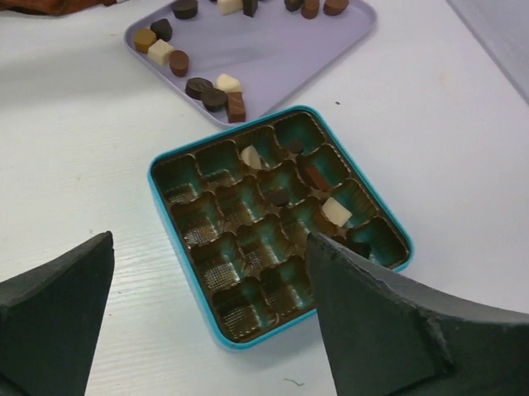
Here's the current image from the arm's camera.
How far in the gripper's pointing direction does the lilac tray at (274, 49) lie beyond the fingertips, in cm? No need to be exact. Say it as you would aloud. thirty-seven centimetres
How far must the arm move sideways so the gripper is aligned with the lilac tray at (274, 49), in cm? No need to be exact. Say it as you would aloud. eight centimetres to the right
